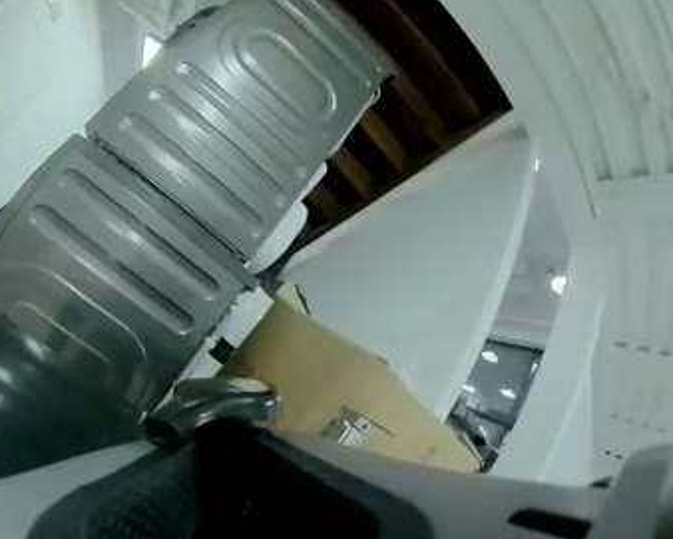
**Question:** Checking: how far is the spot at (341, 384) from my camera right now in m? Just the number.
**Answer:** 0.56

**Question:** How far away does the spot at (144, 138) sit from the point where this was shot in m? Just the number.
**Answer:** 0.50

**Question:** I'd like the distance from the camera to the spot at (337, 181). (in m) Just the number.
**Answer:** 2.04

**Question:** depth of the spot at (325, 287)
(in m) Just the number.
**Answer:** 2.05

**Question:** Which is closest to the camera between the spot at (150, 271) and the spot at (375, 227)?
**Answer:** spot at (150, 271)

**Question:** What's the distance between the spot at (325, 287) and the spot at (144, 138) in m? Just the number.
**Answer:** 1.62

**Question:** How far off is the spot at (150, 271) from the spot at (375, 227) in m? Just the number.
**Answer:** 1.75

